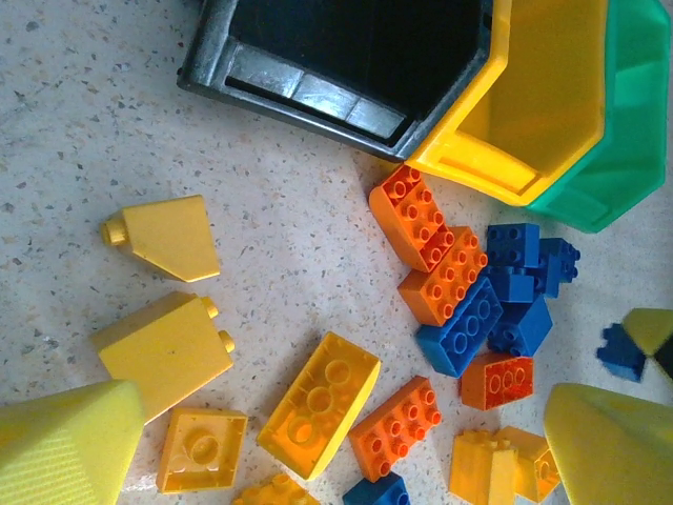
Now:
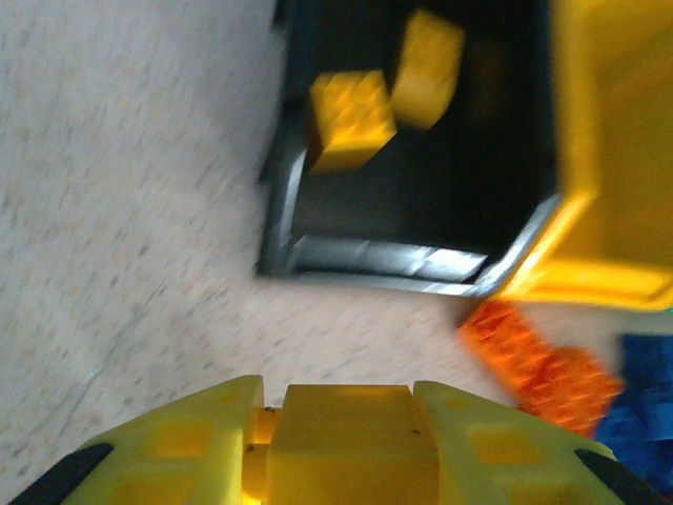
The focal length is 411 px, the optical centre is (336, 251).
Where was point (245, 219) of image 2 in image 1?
[167, 28]
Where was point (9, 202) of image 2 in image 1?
out of view
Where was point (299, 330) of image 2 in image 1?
[220, 165]
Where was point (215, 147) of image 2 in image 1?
out of view
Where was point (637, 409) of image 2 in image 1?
[496, 280]
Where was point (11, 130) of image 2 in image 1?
out of view
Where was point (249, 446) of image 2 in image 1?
on the gripper
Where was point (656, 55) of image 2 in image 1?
out of view
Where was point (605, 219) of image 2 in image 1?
[490, 126]
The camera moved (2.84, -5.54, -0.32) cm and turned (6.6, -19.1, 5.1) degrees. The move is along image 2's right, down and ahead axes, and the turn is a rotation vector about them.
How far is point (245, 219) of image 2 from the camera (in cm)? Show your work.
Same point in image 1: (167, 28)
Lens distortion: small
Corrected for the turn = (167, 28) rotated by (-6.6, 19.1, -5.1) degrees = (303, 108)
Parallax in y = 108 - 219 = -111 px
Pixels from centre = 108 - 251 = -143 px
Depth = (focal length · move down - pixels from centre · move ahead) / parallax = (411 · (-5.54) - (-143) · (-0.32)) / (-111) = (-2276.94 - 45.76) / (-111) = -2322.7 / (-111) = 20.9 cm
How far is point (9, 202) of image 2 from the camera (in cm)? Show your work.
Same point in image 1: out of view, so can't triangulate
Depth by eye ≈ 17.8 cm
